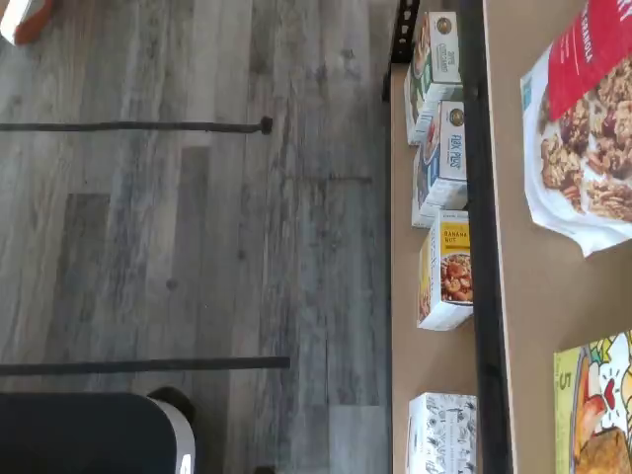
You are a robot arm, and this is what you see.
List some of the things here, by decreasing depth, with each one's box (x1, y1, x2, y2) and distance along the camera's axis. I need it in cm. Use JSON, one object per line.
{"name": "white yellow cereal box", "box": [404, 12, 462, 144], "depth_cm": 82.1}
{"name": "white yellow cereal box", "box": [412, 101, 467, 228], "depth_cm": 77.1}

